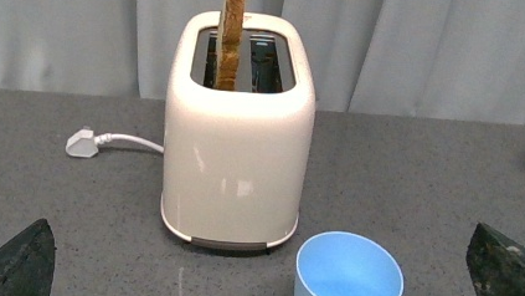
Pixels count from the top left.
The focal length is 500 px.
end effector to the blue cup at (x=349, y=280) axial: 216 mm
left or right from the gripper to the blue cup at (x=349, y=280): Right
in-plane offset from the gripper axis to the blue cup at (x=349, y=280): 103 mm to the right, 228 mm down
